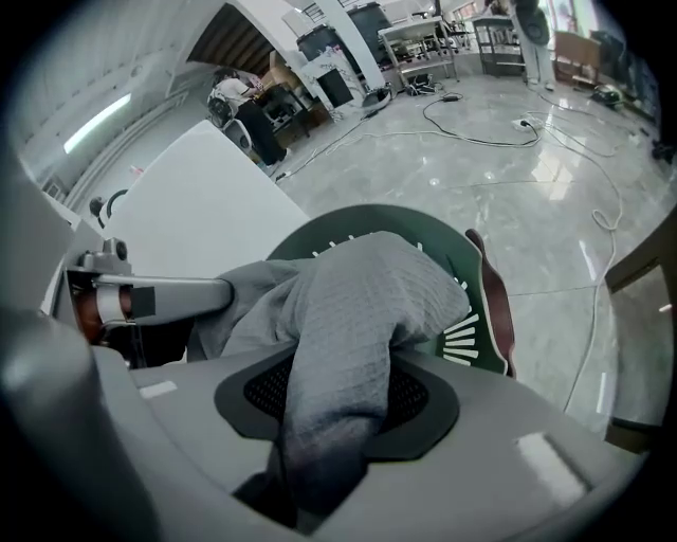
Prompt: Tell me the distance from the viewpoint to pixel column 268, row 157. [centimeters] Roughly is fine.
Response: ~184 cm.

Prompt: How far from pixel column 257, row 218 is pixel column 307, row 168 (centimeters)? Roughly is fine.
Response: ~111 cm.

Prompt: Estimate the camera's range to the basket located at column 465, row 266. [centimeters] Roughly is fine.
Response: ~14 cm.

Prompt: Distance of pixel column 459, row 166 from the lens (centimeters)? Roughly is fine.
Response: ~49 cm.

